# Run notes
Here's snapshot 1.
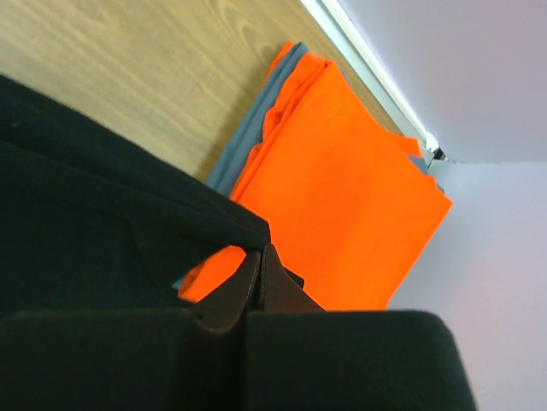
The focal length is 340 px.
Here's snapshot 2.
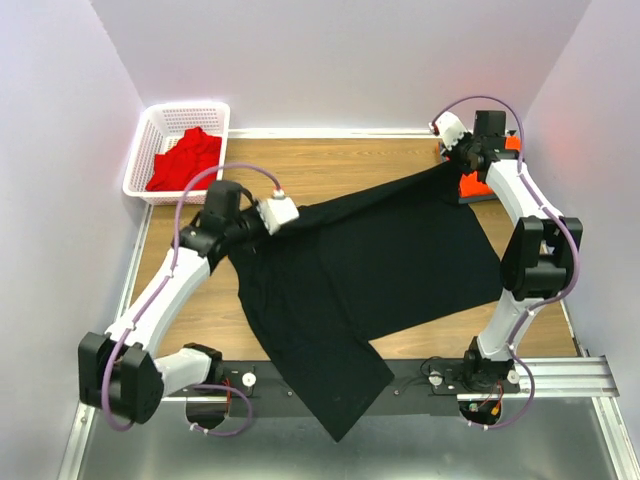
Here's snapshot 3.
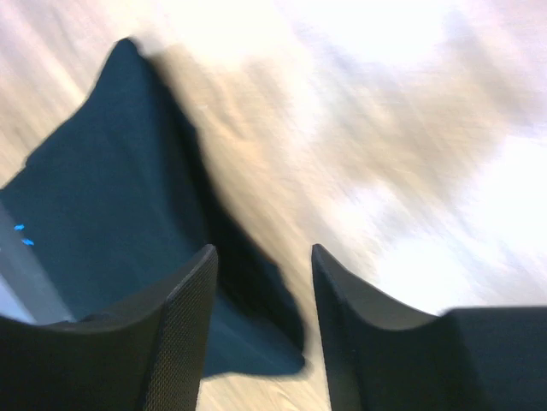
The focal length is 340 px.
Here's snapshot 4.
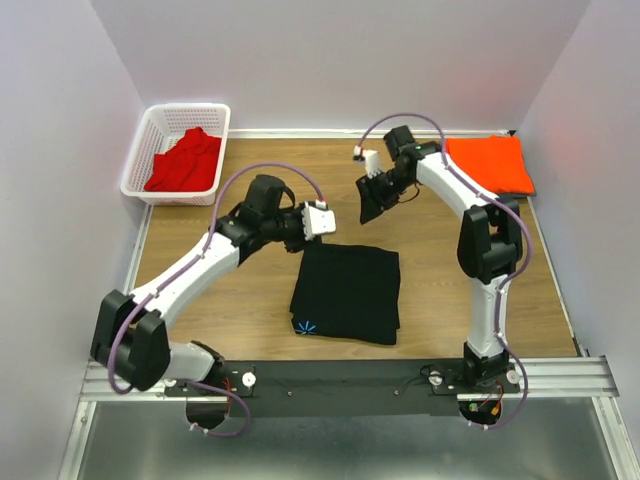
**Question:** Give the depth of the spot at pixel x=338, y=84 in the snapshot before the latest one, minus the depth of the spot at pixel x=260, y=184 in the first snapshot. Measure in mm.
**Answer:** -59 millimeters.

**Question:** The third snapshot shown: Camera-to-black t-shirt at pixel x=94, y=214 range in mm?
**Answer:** 285 millimeters.

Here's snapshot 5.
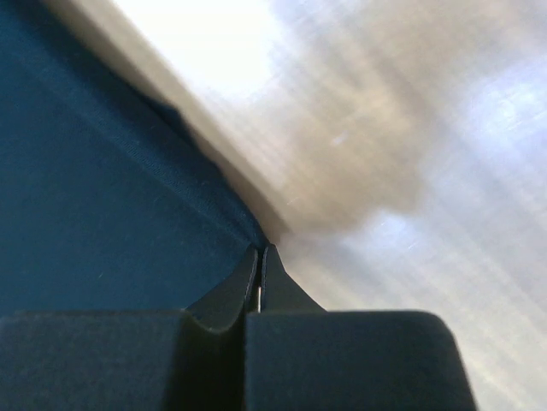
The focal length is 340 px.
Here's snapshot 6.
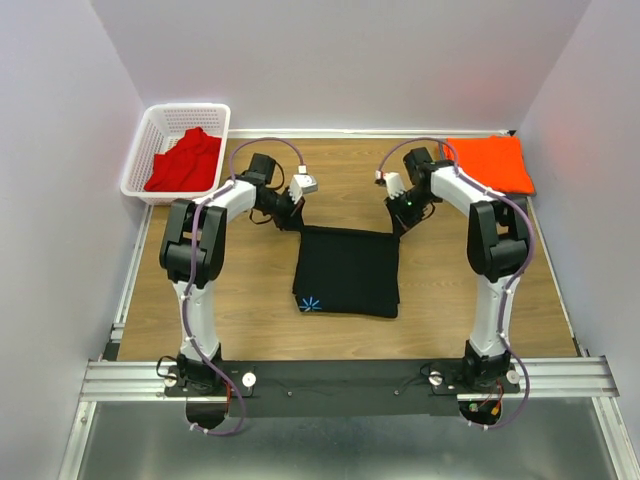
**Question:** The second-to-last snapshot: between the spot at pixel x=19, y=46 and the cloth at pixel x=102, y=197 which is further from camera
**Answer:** The cloth at pixel x=102, y=197.

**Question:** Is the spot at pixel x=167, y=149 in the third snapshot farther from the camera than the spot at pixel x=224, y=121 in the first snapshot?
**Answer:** Nope.

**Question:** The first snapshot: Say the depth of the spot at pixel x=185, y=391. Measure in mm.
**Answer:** 39 millimeters.

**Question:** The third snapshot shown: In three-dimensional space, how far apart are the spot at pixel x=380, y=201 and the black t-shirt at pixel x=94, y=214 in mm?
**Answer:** 233 millimeters.

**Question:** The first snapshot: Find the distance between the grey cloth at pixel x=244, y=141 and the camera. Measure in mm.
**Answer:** 259 millimeters.

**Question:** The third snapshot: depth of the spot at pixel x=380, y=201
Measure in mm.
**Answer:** 195 millimeters.

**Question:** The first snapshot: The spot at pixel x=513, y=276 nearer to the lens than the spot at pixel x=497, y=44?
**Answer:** Nope.

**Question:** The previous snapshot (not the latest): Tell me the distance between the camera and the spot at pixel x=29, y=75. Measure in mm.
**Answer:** 136 millimeters.

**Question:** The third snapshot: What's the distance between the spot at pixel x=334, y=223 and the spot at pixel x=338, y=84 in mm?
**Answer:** 82 millimeters.

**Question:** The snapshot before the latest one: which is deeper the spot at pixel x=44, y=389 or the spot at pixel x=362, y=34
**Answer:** The spot at pixel x=362, y=34.

